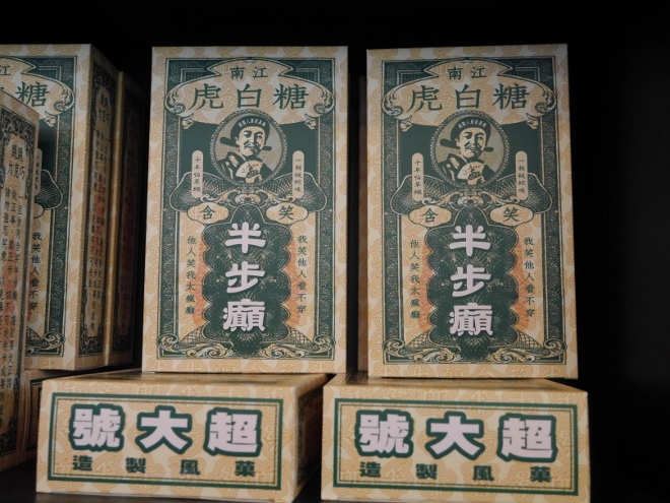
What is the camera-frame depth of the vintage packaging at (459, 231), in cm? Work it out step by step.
Edge pixels: (472, 46), (472, 377)
Actual size across the line of sight ≈ 22.3 cm
Size in the image = 377 - 46 = 331 px
Focal length ≈ 770 px
Distance from the camera = focal length × actual size / size in the image = 770 × 22.3 / 331 = 51.9 cm
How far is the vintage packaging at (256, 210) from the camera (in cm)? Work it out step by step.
Edge pixels: (246, 47), (244, 373)
Actual size across the line of sight ≈ 22.3 cm
Size in the image = √((246 - 244)² + (373 - 47)²) = 326 px
Distance from the camera = focal length × actual size / size in the image = 770 × 22.3 / 326 = 52.7 cm
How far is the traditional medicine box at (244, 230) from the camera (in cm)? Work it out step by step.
Edge pixels: (246, 47), (244, 373)
Actual size across the line of sight ≈ 22.3 cm
Size in the image = √((246 - 244)² + (373 - 47)²) = 326 px
Distance from the camera = focal length × actual size / size in the image = 770 × 22.3 / 326 = 52.7 cm
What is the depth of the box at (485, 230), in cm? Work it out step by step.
Edge pixels: (466, 46), (473, 377)
Actual size across the line of sight ≈ 22.3 cm
Size in the image = √((473 - 466)² + (377 - 46)²) = 331 px
Distance from the camera = focal length × actual size / size in the image = 770 × 22.3 / 331 = 51.9 cm
